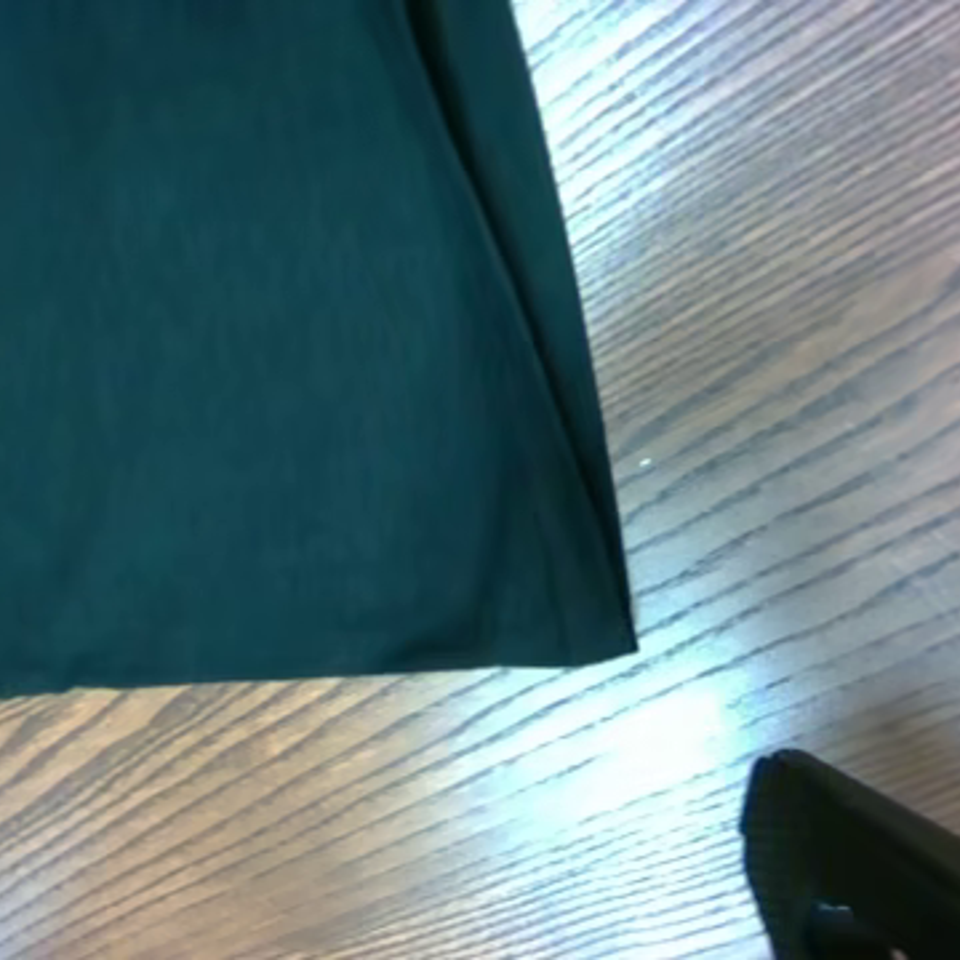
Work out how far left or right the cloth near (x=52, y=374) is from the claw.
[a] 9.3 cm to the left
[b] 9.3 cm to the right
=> a
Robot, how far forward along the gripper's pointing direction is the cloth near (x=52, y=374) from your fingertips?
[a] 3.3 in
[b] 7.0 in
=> b
